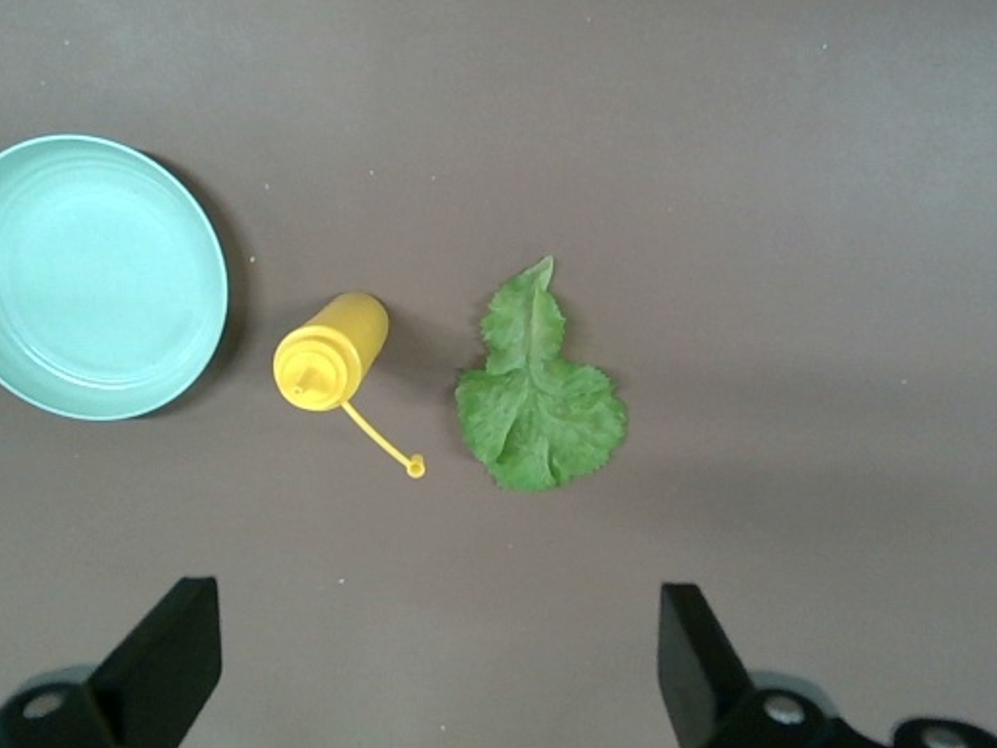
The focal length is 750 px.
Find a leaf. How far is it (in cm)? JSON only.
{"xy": [544, 415], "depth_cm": 54.1}
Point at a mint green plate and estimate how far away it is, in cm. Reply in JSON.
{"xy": [84, 270], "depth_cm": 53.2}
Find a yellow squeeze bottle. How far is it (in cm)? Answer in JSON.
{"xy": [324, 361], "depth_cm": 39.3}
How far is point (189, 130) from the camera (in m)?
0.517
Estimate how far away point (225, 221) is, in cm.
52.9
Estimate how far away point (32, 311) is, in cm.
53.7
